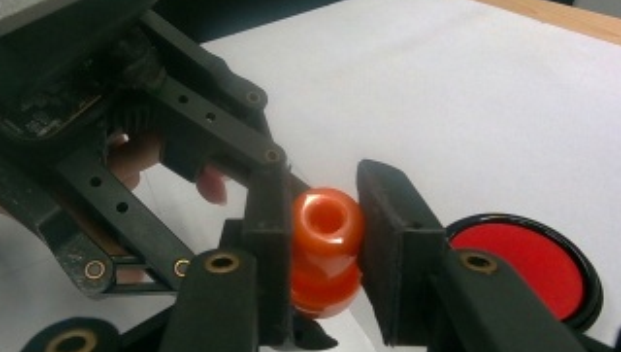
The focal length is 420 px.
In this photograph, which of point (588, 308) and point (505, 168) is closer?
point (588, 308)

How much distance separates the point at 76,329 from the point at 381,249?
0.175ft

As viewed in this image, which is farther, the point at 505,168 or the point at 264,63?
the point at 264,63

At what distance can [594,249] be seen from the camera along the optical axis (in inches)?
8.34

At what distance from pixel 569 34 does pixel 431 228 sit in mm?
403

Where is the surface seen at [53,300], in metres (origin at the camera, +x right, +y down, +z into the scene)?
(-0.137, 0.066, 0.216)

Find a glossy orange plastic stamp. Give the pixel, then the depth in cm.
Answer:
(325,249), 9.1 cm

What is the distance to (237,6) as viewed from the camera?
1.898 ft

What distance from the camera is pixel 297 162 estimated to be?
0.939ft

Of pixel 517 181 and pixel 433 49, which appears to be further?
pixel 433 49

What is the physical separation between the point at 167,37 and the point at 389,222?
0.10 m

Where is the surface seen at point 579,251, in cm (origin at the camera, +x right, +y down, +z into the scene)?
(11.9, 3.4, 19.4)

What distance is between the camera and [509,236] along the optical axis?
0.21m

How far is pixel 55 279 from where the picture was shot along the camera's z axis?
8.96 inches

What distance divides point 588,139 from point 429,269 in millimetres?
256

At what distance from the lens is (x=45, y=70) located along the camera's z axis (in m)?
0.09

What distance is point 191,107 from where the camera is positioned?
13.0 cm

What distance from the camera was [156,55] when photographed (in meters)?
0.13
